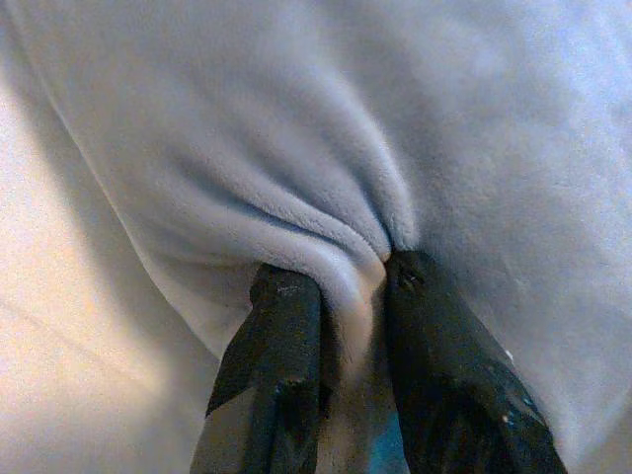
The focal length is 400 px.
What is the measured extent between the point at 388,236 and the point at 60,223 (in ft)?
0.451

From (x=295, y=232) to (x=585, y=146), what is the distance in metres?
0.067

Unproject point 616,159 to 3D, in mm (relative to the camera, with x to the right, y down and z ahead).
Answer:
(69, -19, 92)

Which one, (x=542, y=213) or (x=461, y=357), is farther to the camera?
(x=542, y=213)

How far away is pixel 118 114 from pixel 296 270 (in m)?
0.052

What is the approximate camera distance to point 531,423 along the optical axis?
0.056 metres

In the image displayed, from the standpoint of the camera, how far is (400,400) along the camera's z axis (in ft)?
0.244

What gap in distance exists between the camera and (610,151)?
0.092 m

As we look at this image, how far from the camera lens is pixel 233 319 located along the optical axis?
0.352 ft

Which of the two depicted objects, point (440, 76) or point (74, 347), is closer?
point (440, 76)

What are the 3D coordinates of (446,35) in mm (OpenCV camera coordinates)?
(26, -42, 81)

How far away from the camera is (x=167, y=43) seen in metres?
0.080

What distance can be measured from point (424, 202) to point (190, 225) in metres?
0.051

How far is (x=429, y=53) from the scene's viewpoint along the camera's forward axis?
0.080 metres

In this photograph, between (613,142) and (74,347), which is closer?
(613,142)

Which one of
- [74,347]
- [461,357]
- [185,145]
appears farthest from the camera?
[74,347]

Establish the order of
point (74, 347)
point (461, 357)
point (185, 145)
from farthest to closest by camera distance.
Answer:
point (74, 347) > point (185, 145) > point (461, 357)

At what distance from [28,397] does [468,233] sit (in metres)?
0.151

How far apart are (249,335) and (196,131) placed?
4.2 cm

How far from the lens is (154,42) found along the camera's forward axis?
8.1 cm

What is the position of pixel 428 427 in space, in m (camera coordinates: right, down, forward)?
(0.018, 0.030, 0.065)

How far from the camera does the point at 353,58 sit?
80mm

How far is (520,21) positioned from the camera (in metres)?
0.085
